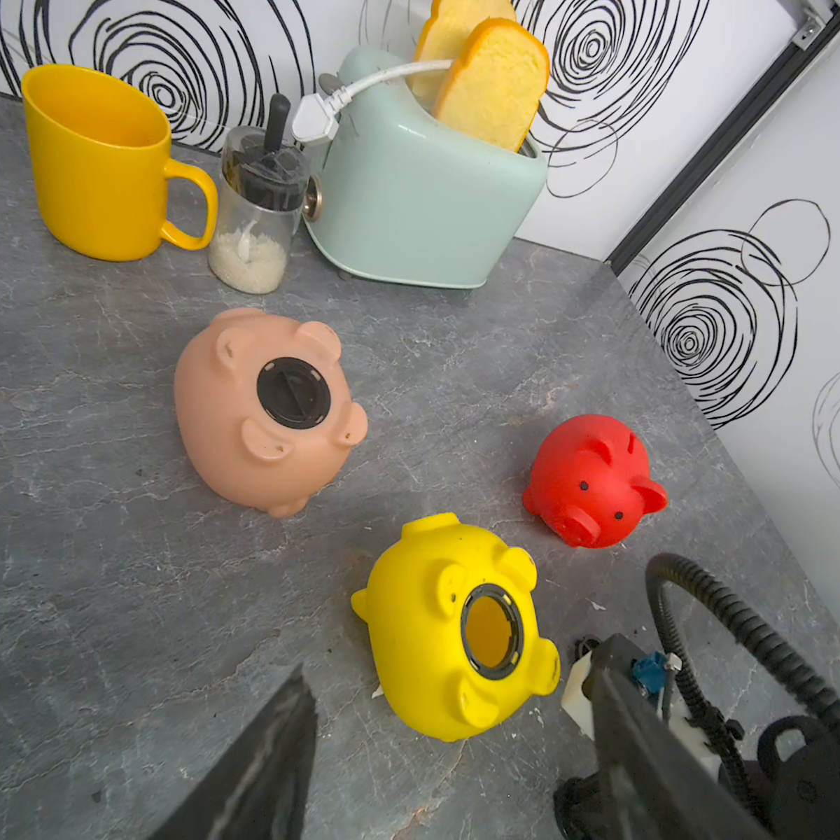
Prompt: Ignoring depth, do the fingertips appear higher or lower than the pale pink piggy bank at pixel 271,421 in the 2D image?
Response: Lower.

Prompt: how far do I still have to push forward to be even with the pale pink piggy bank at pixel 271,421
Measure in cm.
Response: 17.3 cm.

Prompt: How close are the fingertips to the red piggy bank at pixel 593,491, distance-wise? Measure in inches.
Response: 12.3 in.

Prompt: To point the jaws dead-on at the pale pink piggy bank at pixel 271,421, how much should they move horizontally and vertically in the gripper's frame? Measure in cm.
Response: Left 10.1 cm / down 3.0 cm.

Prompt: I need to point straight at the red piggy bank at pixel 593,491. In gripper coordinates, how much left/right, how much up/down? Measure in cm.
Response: Right 11.6 cm / down 13.2 cm.

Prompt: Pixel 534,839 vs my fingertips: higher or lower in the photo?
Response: Lower.

